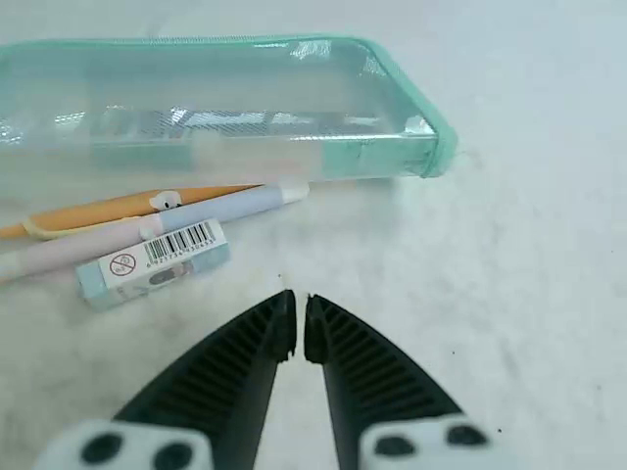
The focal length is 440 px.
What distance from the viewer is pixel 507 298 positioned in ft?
0.696

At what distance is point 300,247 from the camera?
21.6 cm

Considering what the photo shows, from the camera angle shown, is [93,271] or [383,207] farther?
[383,207]

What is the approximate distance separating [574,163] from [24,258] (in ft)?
0.961

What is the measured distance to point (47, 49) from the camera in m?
0.252

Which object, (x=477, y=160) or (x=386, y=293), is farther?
(x=477, y=160)

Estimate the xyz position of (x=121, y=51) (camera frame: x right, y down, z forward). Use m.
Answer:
(-0.117, -0.106, 0.257)

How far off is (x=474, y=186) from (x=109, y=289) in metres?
0.192

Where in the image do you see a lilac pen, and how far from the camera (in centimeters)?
(176, 220), 21.3 centimeters

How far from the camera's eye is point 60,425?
16.5 centimetres

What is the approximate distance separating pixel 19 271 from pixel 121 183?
0.057 metres

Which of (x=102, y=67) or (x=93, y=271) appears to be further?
(x=102, y=67)

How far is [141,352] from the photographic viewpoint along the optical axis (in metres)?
0.182

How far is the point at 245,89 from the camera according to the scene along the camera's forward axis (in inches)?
10.11

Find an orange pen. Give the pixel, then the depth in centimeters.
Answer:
(118, 207), 20.6 centimeters

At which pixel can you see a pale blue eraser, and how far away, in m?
(152, 264), 0.192 m

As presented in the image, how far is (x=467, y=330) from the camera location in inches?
7.93

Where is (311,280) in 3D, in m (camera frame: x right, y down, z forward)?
(-0.006, 0.021, 0.207)

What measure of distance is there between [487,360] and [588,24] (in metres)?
0.299

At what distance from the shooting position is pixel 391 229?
22.7cm
